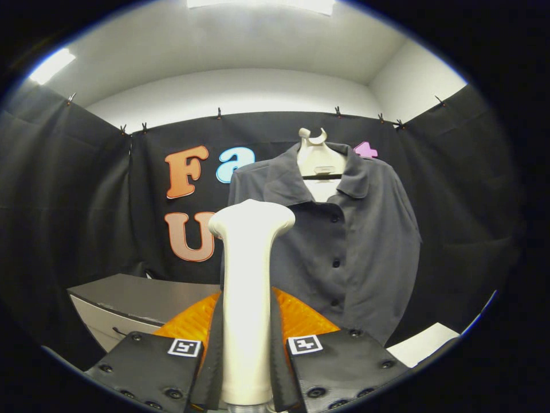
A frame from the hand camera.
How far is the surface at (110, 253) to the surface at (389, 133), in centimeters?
213.0 cm.
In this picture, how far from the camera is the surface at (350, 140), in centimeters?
112.9 cm.
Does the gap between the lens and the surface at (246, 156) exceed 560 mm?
Yep.
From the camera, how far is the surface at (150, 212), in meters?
1.001 m.
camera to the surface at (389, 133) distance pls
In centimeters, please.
117.8 cm.
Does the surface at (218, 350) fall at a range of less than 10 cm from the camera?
Yep.
